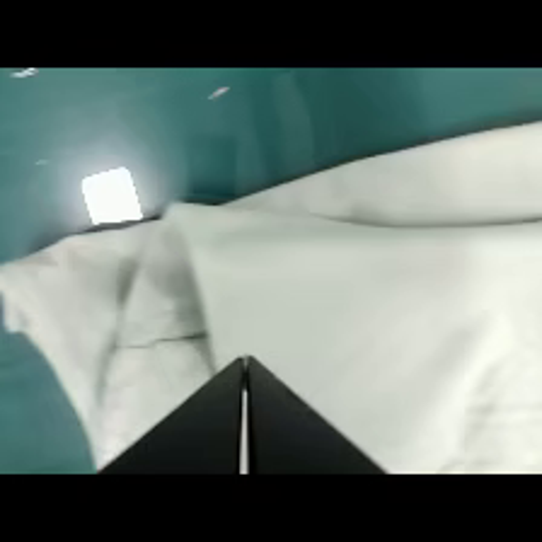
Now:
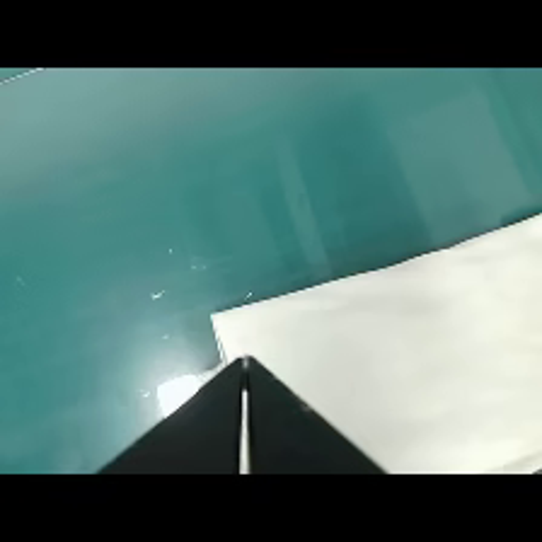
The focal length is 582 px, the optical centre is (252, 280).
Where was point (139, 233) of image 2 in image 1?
out of view
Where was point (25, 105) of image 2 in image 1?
out of view
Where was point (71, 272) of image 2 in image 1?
out of view
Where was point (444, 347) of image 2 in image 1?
out of view
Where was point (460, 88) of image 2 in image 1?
out of view
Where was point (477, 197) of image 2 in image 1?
out of view
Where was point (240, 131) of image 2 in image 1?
out of view
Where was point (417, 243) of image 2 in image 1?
out of view
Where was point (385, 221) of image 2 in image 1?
out of view
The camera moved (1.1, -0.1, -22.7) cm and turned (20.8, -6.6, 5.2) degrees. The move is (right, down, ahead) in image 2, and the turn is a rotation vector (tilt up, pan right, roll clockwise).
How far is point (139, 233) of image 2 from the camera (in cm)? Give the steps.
In image 1: out of view, so can't triangulate
Estimated depth ≈ 49.5 cm
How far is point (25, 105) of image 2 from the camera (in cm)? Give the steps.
In image 1: out of view, so can't triangulate
Estimated depth ≈ 52.5 cm
